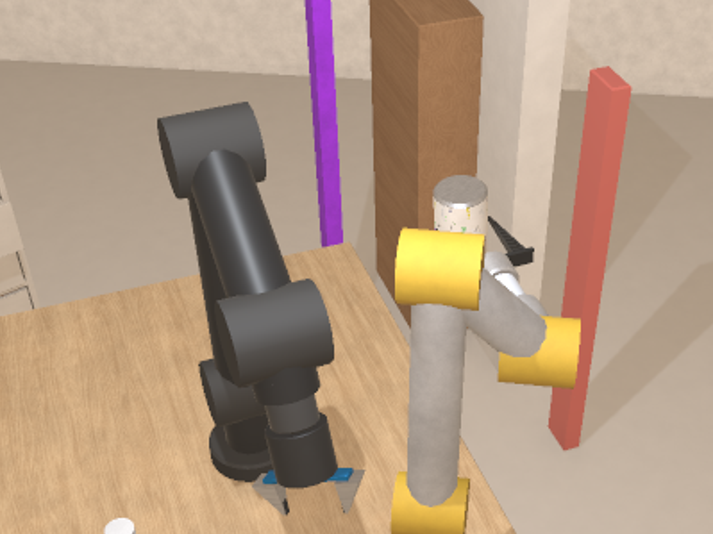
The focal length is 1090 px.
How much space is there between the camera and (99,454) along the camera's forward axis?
163.2cm

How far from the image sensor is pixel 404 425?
65.23 inches

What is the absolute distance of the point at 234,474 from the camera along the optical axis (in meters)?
1.57

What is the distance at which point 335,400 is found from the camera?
5.601 ft

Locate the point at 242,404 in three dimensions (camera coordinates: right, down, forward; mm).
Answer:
(-157, 190, 1497)

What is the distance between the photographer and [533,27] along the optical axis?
2434 mm

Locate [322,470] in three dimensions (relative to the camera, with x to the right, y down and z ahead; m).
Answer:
(-0.038, 0.226, 1.193)

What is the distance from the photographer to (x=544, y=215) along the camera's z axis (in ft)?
9.04

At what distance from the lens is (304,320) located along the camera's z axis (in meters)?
1.14

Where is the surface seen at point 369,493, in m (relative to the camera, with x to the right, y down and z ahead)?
(0.018, 0.328, 1.549)

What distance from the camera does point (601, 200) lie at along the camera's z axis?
2.35 meters

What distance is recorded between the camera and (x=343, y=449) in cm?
162.2
